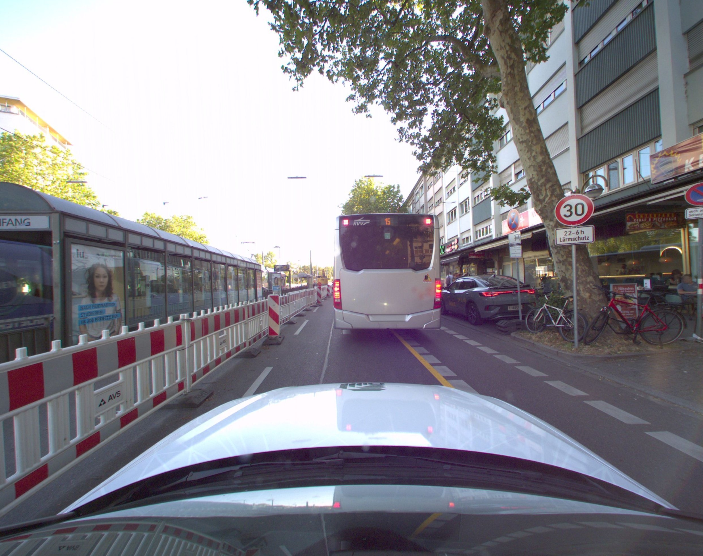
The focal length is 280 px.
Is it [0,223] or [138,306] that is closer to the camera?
[138,306]

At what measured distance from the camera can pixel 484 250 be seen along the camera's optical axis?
20010 millimetres

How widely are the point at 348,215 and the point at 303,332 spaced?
146 inches

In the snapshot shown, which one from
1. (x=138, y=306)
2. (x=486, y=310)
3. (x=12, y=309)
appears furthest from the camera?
(x=486, y=310)

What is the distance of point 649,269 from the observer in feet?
49.5

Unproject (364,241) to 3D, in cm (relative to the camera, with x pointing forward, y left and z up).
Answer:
(632, -31, 83)

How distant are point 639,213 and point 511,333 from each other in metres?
7.30

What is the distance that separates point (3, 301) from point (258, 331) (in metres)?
4.87

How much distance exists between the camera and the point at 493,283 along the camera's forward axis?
8383 millimetres

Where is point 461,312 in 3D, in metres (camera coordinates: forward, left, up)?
(10.03, -4.05, -1.27)

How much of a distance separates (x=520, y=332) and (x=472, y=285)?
8.43 ft

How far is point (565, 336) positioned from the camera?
221 inches

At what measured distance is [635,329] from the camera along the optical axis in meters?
5.19

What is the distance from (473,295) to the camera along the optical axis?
28.9ft

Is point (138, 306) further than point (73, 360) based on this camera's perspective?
No

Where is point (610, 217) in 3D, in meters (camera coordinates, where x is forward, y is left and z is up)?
(9.86, -9.55, 2.18)

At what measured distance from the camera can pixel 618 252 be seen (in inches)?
633

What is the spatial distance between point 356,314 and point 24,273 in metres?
7.16

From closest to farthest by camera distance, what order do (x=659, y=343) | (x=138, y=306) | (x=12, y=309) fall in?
(x=138, y=306)
(x=659, y=343)
(x=12, y=309)

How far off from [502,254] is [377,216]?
51.2ft

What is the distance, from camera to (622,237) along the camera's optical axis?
38.1 ft

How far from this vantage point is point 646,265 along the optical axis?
15178 millimetres

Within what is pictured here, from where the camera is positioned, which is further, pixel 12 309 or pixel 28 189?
pixel 12 309
